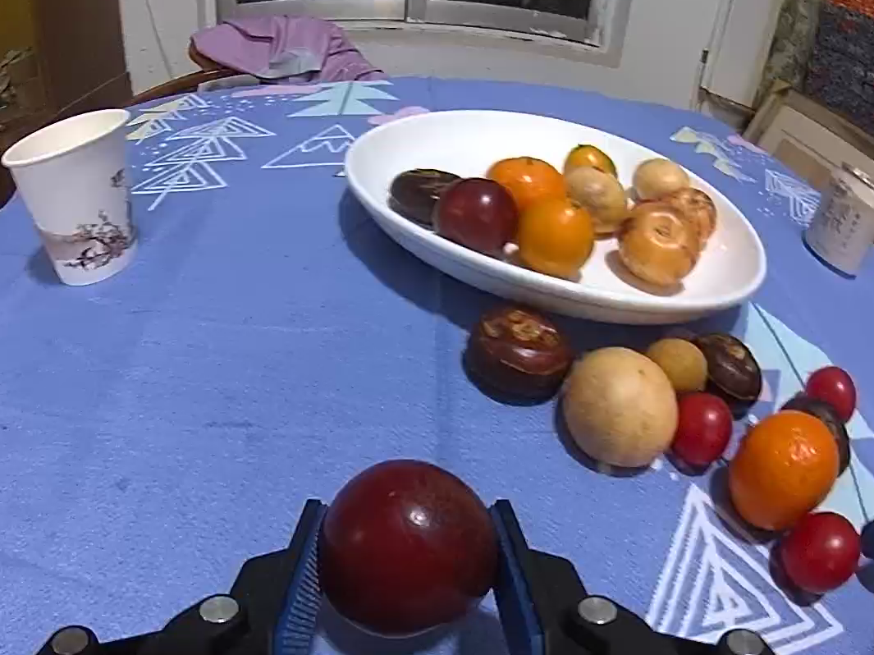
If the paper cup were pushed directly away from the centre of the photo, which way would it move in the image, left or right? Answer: left
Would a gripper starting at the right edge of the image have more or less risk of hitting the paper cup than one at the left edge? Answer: less
